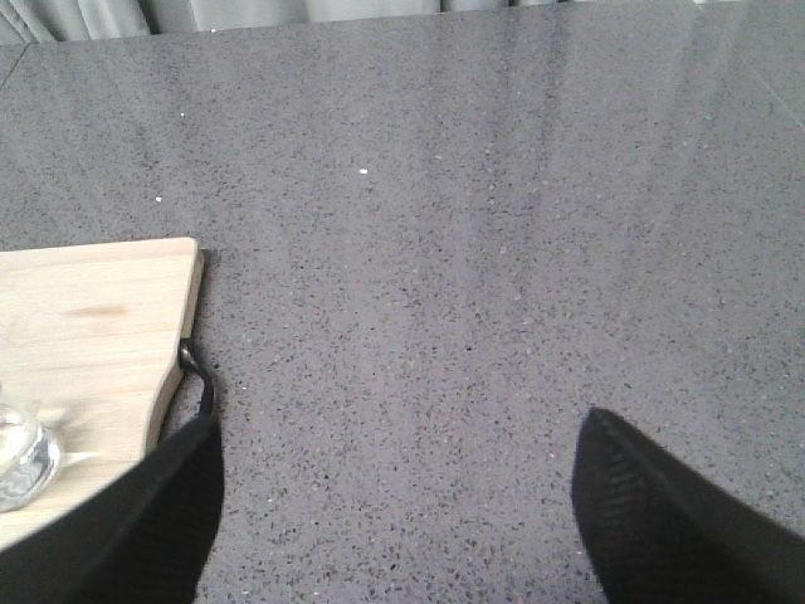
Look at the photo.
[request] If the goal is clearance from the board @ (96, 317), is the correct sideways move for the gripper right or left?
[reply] right
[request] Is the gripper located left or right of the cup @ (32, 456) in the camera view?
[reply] right
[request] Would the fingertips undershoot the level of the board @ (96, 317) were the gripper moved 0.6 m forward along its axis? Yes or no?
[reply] no
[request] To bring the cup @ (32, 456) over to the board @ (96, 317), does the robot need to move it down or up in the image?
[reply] up
